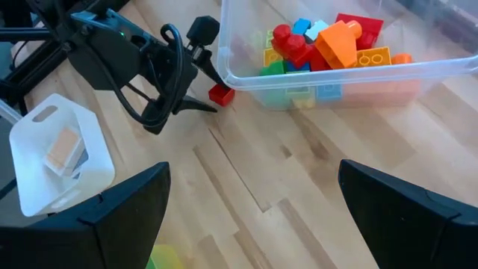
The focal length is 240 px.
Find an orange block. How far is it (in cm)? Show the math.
Position in the image: (336, 45)
Edges: (317, 39), (356, 46)
Apparent span = sqrt((356 - 317)^2 + (46 - 39)^2) = 40 px
Actual span ≈ 5.2 cm
Distance = focal length * actual span / apparent span = 240 * 5.2 / 40 = 31.2 cm
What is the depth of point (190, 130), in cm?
43.5
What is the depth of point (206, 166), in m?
0.41
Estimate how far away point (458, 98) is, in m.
0.32
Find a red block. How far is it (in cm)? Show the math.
Position in the image: (221, 96)
Edges: (208, 91), (232, 99)
Apparent span = sqrt((232 - 208)^2 + (99 - 91)^2) = 25 px
Actual span ≈ 4.1 cm
Distance = focal length * actual span / apparent span = 240 * 4.1 / 25 = 39.4 cm
